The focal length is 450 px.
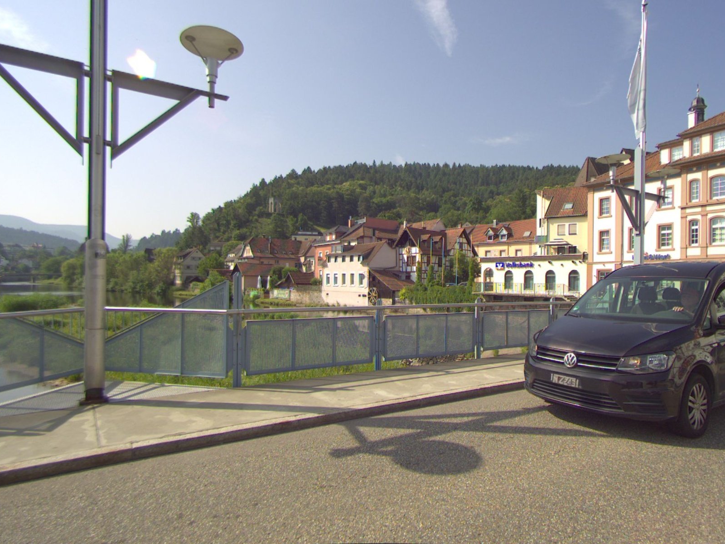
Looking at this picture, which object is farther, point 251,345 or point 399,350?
point 399,350

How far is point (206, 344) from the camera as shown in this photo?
6.12m

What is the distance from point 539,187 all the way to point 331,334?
62.5 meters

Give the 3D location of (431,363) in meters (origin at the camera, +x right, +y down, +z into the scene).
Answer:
(5.01, 6.31, 31.79)

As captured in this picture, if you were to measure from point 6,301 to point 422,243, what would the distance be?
5456 centimetres

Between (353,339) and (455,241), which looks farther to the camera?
(455,241)

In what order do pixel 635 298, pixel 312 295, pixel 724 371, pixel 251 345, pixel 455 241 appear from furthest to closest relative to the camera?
pixel 312 295
pixel 455 241
pixel 635 298
pixel 251 345
pixel 724 371

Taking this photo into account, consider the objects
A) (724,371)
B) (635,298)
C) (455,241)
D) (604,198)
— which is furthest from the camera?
(455,241)

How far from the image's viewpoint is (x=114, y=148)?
17.9 feet

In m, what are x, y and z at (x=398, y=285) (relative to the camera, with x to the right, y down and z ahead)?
(5.27, 1.88, 63.76)

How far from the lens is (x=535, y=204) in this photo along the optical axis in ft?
209

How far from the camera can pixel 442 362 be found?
32067 mm

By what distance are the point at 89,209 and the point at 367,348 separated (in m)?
4.17

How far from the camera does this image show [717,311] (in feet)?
15.9

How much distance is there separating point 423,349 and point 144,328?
4360mm

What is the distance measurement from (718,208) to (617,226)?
825 centimetres

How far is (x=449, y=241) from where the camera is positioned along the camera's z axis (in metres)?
72.2

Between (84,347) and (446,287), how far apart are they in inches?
2052

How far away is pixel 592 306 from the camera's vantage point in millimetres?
6131

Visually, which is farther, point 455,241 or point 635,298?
point 455,241

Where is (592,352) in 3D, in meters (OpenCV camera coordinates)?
(2.59, 0.88, 4.92)

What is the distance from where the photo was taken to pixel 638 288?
21.6 feet

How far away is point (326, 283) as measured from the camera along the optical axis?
76.5 metres
